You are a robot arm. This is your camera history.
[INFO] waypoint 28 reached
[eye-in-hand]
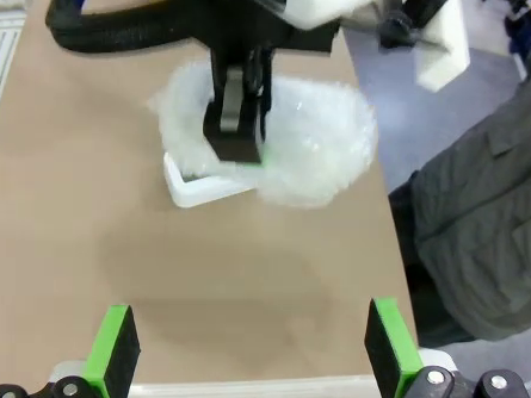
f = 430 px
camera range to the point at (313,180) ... 300 mm
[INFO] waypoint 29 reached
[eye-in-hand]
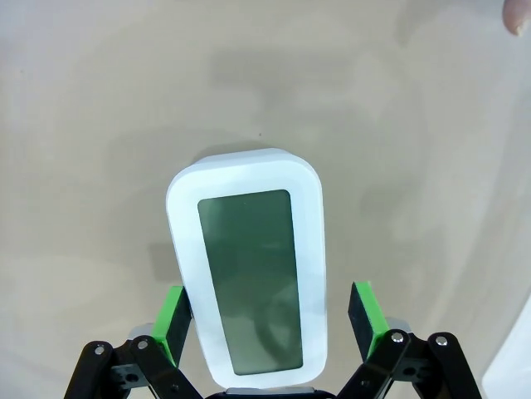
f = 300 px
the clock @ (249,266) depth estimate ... 138 mm
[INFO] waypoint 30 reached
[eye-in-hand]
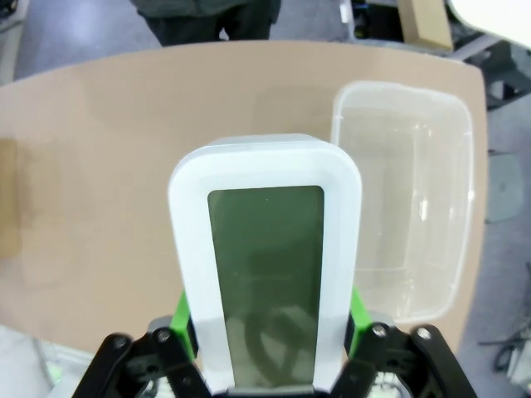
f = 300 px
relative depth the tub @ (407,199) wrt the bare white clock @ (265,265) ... 361 mm
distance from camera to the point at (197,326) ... 111 mm
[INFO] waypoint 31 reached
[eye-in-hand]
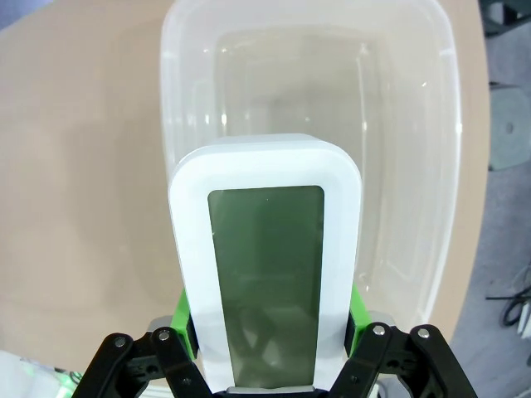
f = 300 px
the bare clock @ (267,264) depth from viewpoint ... 102 mm
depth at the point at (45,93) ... 278 mm
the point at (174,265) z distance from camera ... 343 mm
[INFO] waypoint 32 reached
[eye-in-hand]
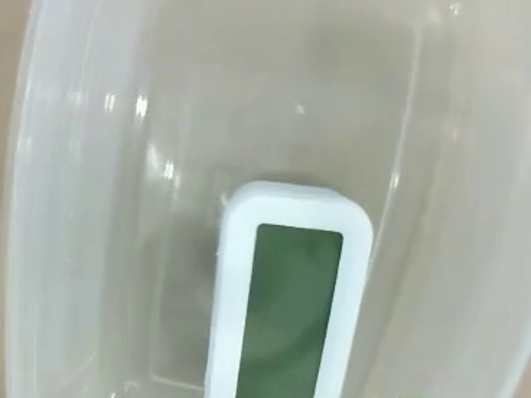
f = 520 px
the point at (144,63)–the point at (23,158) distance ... 112 mm
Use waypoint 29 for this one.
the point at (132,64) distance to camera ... 149 mm
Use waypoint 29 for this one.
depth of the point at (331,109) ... 165 mm
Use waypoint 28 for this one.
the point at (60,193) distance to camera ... 537 mm
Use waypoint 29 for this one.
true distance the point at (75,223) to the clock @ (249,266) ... 125 mm
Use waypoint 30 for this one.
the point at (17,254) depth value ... 502 mm
